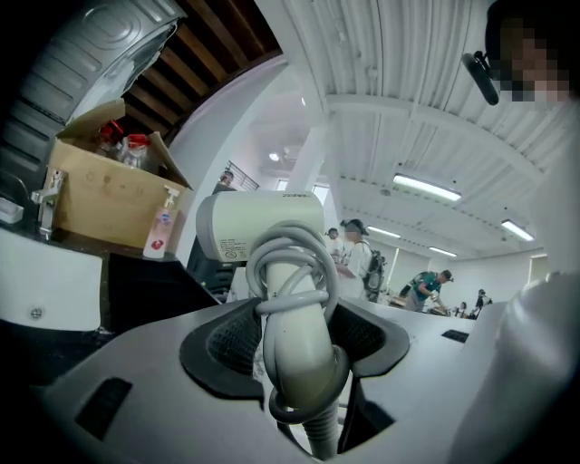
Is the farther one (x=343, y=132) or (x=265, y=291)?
(x=343, y=132)

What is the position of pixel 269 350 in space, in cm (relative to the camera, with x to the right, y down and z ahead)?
(-1.4, 6.7, 6.2)

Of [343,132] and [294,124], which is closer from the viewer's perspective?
[343,132]

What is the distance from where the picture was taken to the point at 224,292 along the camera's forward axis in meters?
1.116

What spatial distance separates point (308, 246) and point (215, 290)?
51.04 inches

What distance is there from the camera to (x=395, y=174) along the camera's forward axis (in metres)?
1.762

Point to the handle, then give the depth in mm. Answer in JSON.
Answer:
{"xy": [294, 335], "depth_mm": 63}

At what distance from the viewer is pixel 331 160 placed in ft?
7.191

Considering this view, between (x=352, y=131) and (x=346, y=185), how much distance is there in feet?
4.921

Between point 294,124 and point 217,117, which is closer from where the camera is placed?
point 217,117

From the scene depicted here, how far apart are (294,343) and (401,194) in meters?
3.438

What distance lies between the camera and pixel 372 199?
10.584ft

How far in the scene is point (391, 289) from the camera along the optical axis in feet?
12.502

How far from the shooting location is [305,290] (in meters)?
0.081

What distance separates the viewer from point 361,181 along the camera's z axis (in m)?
2.732

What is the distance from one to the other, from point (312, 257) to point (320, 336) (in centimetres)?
4.8

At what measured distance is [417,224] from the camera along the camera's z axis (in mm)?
3240

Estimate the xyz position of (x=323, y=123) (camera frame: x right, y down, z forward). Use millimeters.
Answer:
(387, -1406, 1504)
